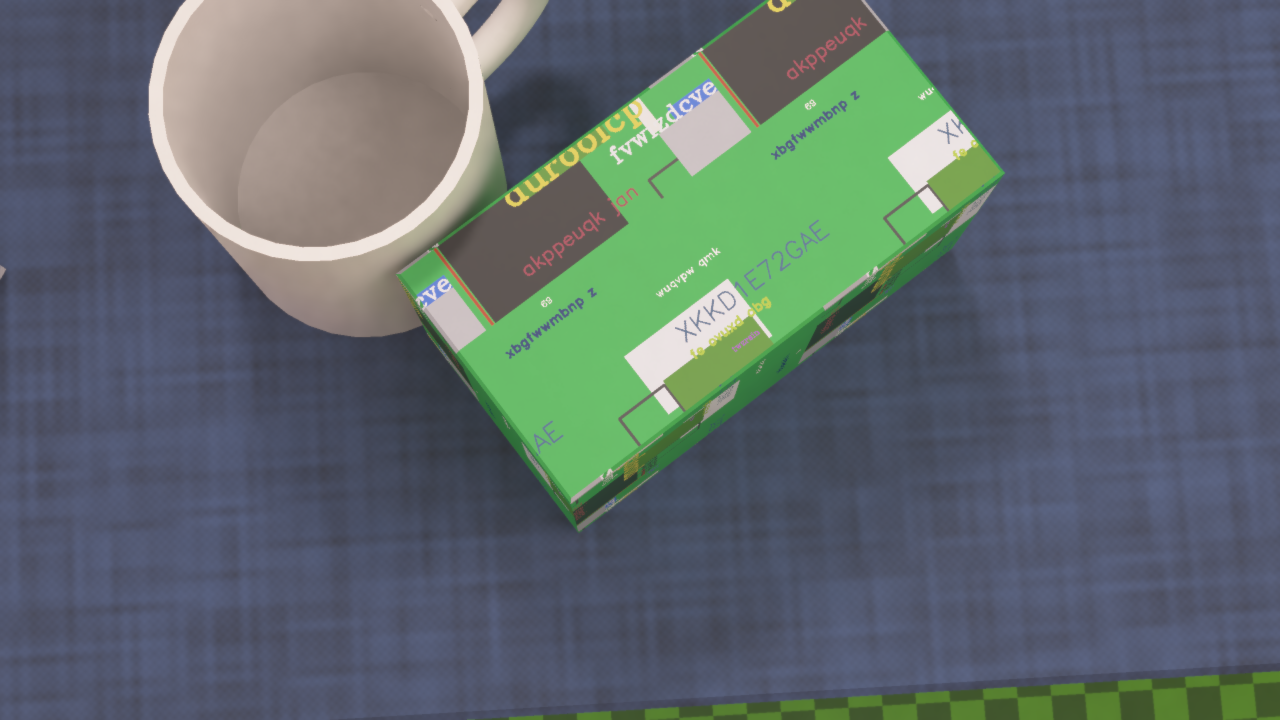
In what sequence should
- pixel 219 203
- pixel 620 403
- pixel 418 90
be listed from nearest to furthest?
pixel 620 403 < pixel 219 203 < pixel 418 90

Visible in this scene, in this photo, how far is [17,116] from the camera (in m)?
0.560

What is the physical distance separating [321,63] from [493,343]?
0.114 m

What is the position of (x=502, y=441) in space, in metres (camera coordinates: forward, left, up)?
(0.547, 0.035, -0.021)

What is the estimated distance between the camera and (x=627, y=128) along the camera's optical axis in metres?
0.478

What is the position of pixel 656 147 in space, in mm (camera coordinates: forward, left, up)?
(477, -4, 47)

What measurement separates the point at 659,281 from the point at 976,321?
0.115 metres

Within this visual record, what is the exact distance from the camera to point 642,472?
51.6cm

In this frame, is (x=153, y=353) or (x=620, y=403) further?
(x=153, y=353)

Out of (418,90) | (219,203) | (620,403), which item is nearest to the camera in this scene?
(620,403)

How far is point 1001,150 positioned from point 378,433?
0.576ft

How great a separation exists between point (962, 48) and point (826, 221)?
112 millimetres

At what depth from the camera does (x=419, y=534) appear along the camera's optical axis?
54.3cm

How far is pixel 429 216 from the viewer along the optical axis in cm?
46.0

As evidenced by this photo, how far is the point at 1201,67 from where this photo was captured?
0.564 meters

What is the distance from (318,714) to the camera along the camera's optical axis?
1.759ft

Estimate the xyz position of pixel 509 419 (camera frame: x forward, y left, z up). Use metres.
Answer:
(0.468, 0.028, -0.013)

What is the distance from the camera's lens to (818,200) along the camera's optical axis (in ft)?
1.559

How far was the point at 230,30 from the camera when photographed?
49.2cm

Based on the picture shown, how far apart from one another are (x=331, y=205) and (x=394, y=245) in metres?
0.095

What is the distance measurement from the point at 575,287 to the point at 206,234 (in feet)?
0.423
